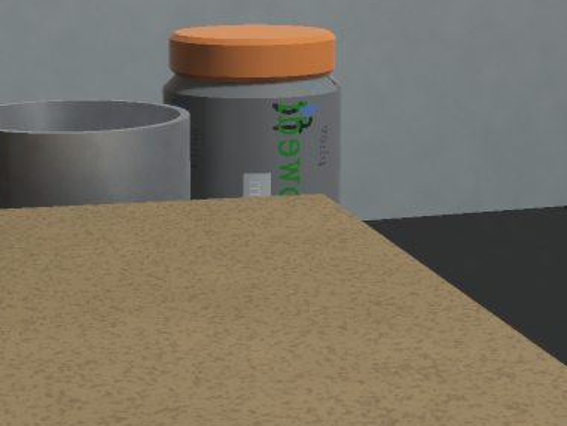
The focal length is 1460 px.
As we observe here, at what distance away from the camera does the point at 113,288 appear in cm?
33.2

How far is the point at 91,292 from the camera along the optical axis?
32.8 centimetres

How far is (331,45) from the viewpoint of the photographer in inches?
20.93

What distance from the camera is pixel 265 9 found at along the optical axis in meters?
2.920

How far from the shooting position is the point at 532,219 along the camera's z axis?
2.664 feet

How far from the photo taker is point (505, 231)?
78.3 cm

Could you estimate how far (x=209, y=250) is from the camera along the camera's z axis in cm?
36.7

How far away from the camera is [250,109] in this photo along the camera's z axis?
513mm
